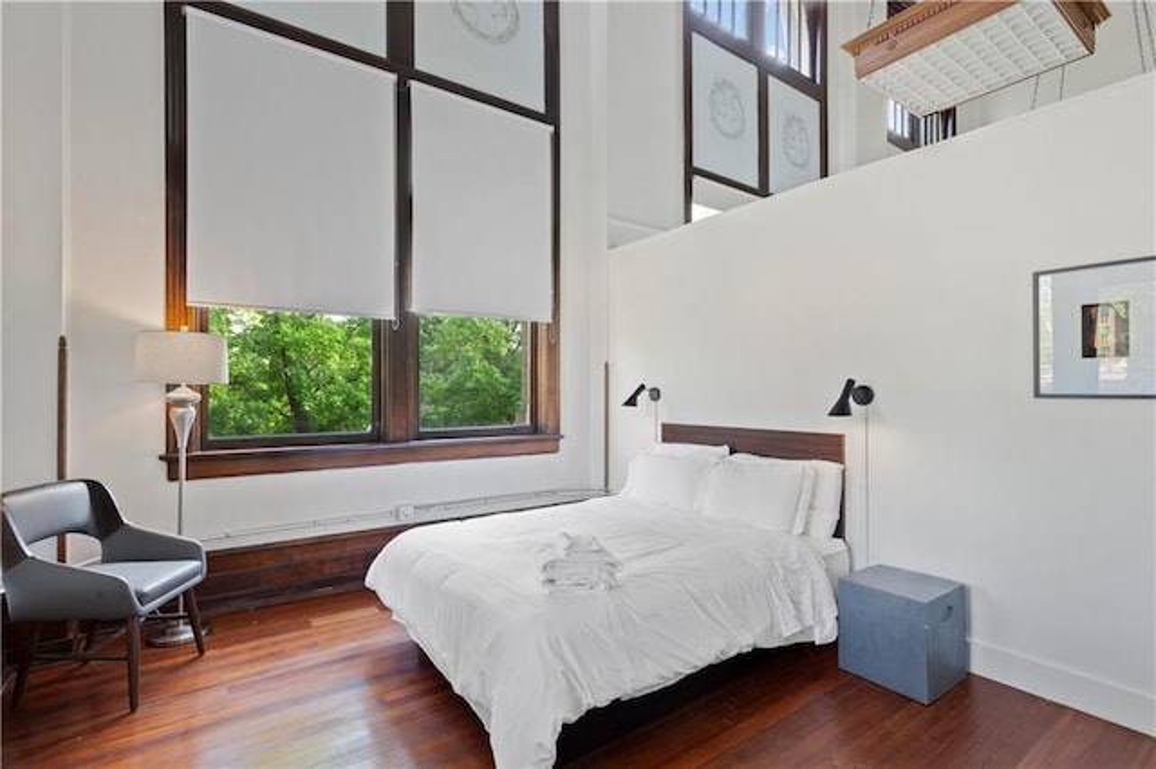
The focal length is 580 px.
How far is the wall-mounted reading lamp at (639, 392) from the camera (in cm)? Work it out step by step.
Endpoints: (621, 403), (661, 396)
True size ≈ 30.8 cm
Size in the image = √((661 - 621)² + (403 - 396)²) = 41 px
Depth = focal length · true size / size in the image = 580 · 30.8 / 41 = 435.7 cm
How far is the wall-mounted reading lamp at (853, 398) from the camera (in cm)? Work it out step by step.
Endpoints: (853, 379), (832, 417)
True size ≈ 22.3 cm
Size in the image = √((853 - 832)² + (417 - 379)²) = 43 px
Depth = focal length · true size / size in the image = 580 · 22.3 / 43 = 300.8 cm
